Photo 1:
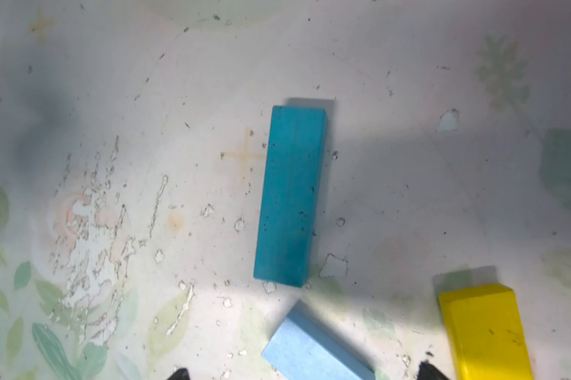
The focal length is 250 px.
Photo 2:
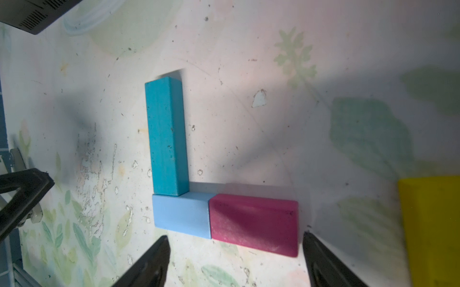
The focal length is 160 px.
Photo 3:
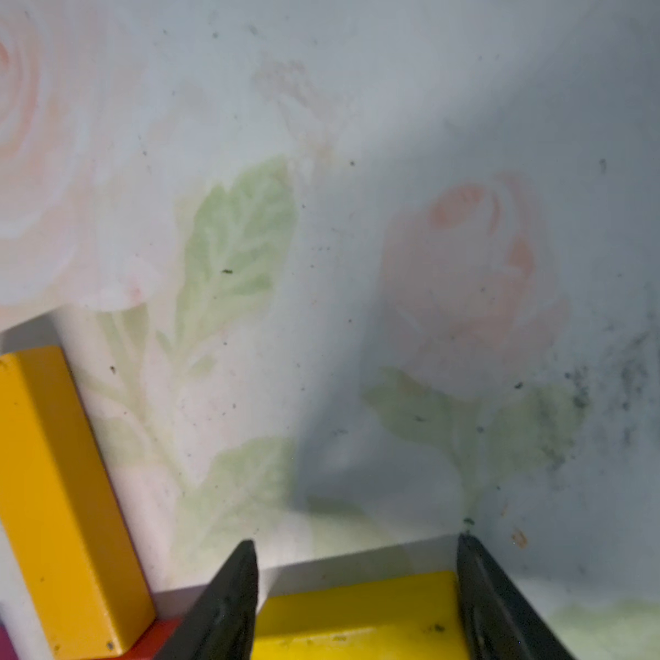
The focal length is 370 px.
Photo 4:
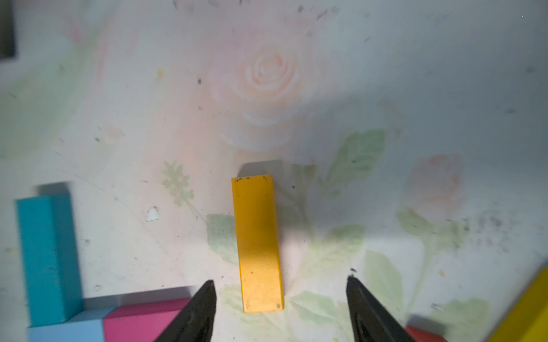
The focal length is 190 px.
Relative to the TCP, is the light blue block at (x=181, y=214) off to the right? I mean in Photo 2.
No.
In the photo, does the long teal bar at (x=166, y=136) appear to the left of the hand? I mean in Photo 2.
Yes.
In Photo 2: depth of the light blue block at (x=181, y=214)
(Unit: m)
0.13 metres.
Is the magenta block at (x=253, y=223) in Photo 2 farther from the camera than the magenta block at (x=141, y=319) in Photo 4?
No.
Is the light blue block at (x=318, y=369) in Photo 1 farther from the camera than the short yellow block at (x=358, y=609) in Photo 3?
Yes.
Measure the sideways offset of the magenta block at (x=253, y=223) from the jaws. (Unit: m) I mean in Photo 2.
Right: 0.01 metres.
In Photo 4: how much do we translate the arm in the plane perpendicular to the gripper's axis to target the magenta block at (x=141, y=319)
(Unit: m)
Left: 0.10 metres, then down: 0.06 metres.
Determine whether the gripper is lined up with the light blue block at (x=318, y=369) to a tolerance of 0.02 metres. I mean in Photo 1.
No.
